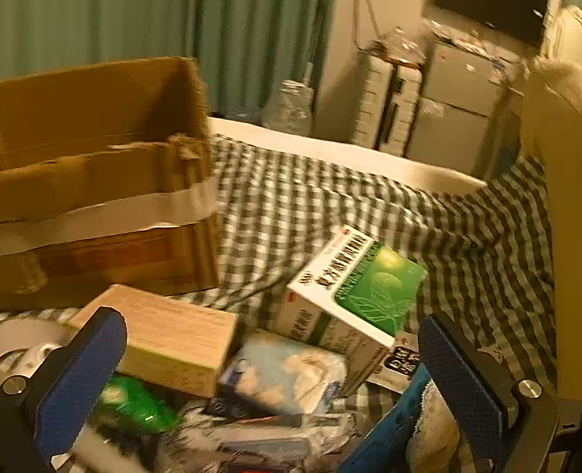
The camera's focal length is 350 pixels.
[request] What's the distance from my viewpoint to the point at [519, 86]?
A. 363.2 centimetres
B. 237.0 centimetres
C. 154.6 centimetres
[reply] C
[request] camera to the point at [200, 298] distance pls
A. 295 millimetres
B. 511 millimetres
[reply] A
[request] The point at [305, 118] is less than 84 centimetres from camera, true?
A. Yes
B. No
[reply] B
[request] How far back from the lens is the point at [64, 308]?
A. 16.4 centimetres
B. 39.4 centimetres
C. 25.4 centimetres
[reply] C
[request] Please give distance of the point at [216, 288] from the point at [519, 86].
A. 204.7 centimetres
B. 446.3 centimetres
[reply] A
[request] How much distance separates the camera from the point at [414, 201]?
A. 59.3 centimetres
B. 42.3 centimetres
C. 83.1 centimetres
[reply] B
